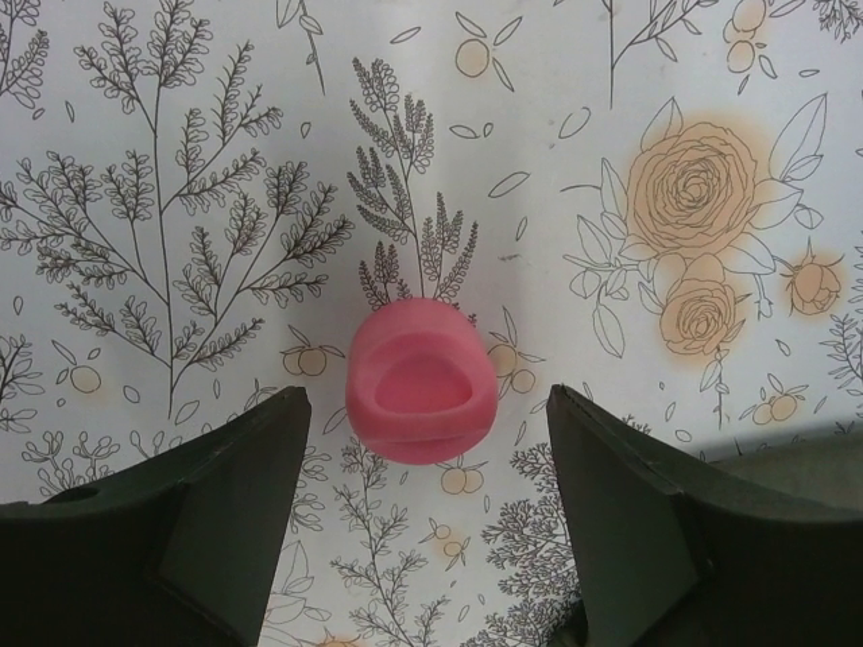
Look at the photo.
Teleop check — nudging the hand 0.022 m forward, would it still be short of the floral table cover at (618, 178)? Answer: yes
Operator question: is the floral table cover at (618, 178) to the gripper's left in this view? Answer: no
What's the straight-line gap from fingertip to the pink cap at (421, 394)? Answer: 1.2 cm
